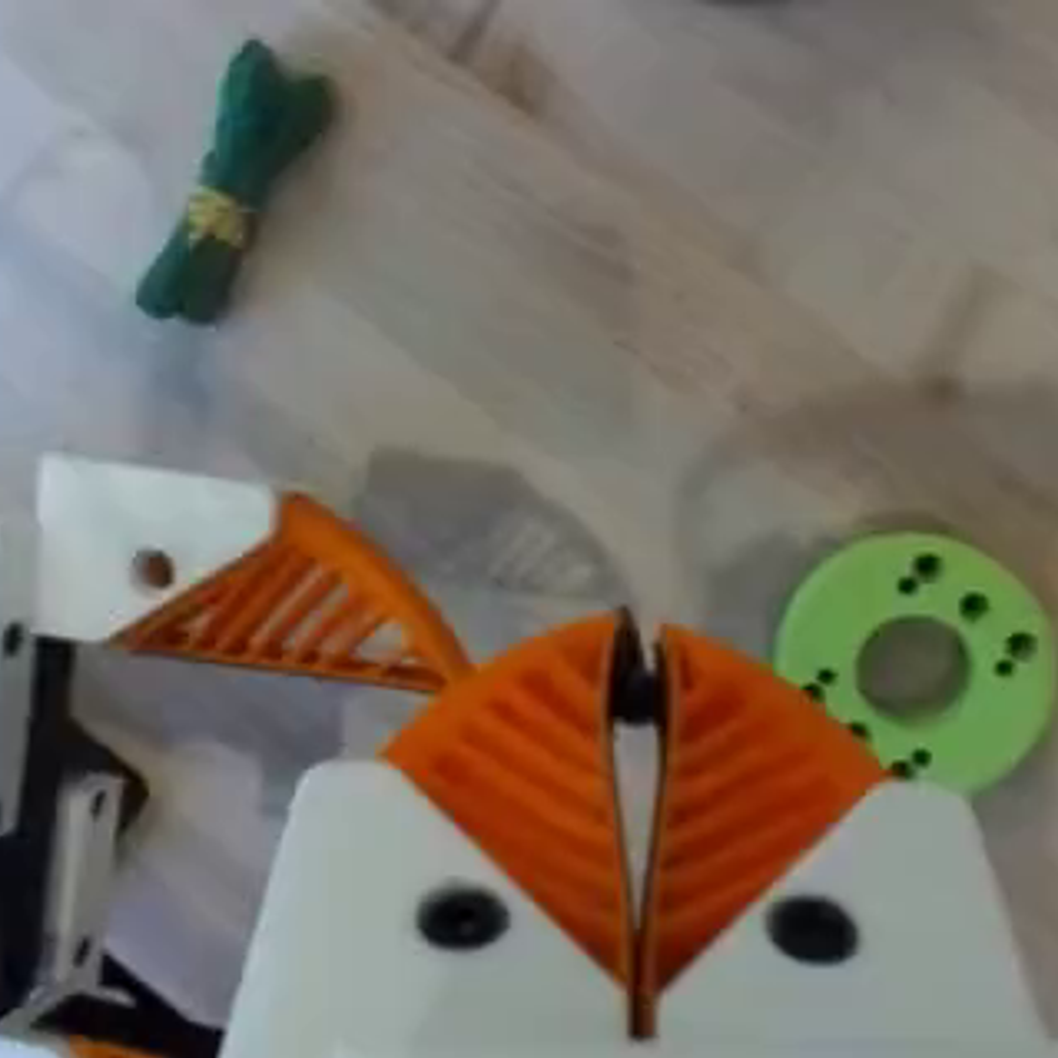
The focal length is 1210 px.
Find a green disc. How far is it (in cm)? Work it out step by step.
Pixel: (900, 582)
Endpoints: (823, 563), (1033, 741)
Size in pixels = √((1033 − 823)² + (741 − 563)²) = 275 px
True size ≈ 8.9 cm
Depth = focal length × true size ÷ size in pixels = 1210 × 8.9 ÷ 275 = 39.2 cm
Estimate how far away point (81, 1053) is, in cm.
27.9
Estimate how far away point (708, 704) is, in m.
0.16
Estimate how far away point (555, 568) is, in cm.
42.7
